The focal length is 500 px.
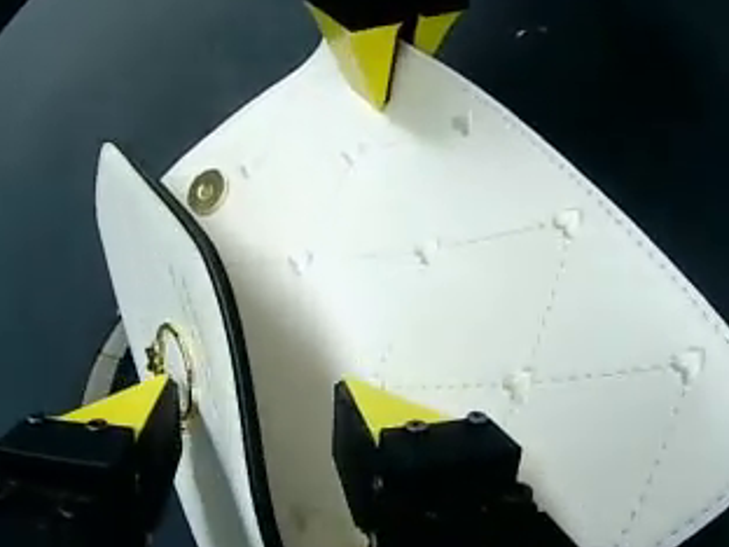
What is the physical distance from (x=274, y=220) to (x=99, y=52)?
0.892 ft

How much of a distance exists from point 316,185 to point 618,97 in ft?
0.393

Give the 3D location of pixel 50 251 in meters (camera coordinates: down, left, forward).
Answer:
(-0.010, 0.197, 0.268)

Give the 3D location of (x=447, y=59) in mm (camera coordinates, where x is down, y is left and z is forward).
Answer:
(-88, -38, 195)

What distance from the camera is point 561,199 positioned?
0.124 metres

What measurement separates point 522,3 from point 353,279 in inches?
5.61

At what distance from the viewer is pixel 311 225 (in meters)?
0.168

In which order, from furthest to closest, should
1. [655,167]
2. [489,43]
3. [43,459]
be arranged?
[489,43] > [655,167] > [43,459]

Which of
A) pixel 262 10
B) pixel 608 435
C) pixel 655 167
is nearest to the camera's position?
pixel 608 435

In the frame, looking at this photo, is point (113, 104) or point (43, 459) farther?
point (113, 104)

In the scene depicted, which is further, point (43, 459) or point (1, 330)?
point (1, 330)

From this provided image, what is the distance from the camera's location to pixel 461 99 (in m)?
0.145

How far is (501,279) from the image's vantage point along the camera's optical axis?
0.427 ft

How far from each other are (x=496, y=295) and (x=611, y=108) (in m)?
0.092

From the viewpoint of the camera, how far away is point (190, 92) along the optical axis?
0.254 m

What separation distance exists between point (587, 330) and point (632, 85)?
0.105 metres

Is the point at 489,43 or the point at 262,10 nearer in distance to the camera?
the point at 489,43

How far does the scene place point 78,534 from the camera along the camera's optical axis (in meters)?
0.061

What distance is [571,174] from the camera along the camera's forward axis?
0.403ft

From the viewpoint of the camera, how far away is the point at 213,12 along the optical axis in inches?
10.65

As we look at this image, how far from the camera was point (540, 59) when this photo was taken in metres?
0.178

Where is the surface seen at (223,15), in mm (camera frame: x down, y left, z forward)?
(-159, 82, 266)

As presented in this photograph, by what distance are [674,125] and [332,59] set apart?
0.134 metres
